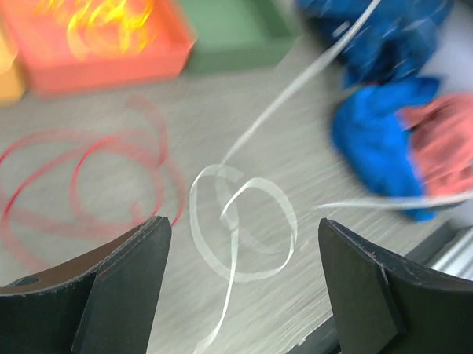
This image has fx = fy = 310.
To tow the orange tray at pixel <56, 74> closer to the centre of the photo, which side of it should the rope be tied to, right or left?
=> right
In a list sorted by increasing x-coordinate, would an object exactly at the image centre come before or after the orange bin at pixel <95, 66>?
=> after
If something struck the orange tray at pixel <56, 74> on its right as seen in the photo, would the orange tray at pixel <56, 74> move toward the middle or the edge of the frame?
=> the edge
Which way, left or right, should you tell someone standing behind the camera and facing the same way to turn so the orange bin at pixel <95, 66> is straight ahead?
=> left
